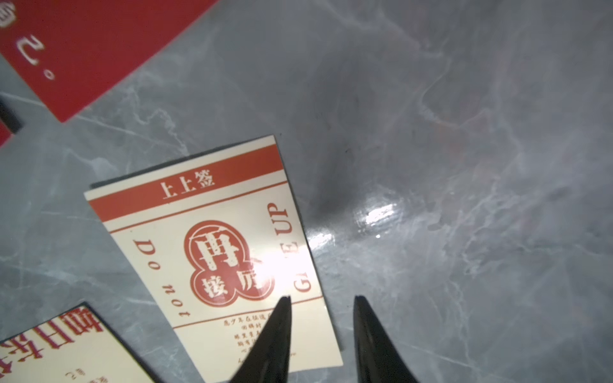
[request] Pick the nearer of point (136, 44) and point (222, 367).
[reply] point (136, 44)
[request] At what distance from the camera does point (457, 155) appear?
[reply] 4 inches
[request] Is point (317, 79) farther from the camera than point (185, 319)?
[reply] nope
